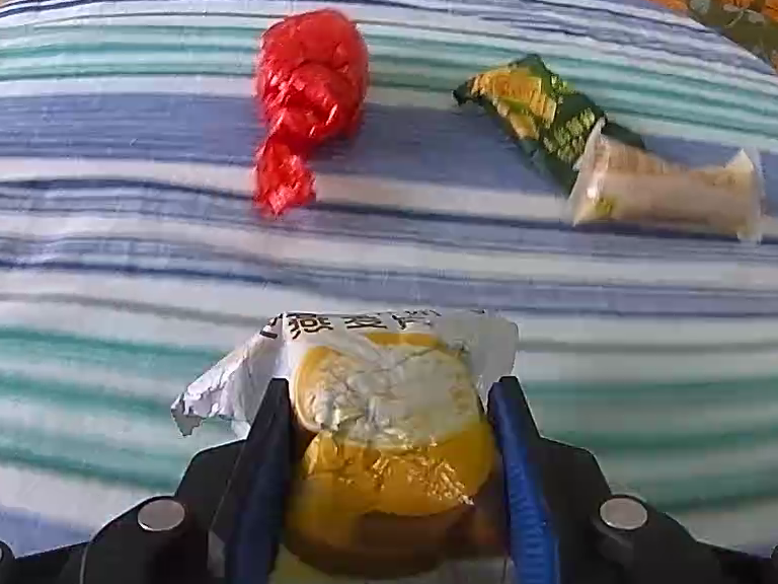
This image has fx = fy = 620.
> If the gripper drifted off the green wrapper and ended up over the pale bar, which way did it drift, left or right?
Right.
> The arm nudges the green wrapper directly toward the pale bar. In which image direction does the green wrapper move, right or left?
Right.
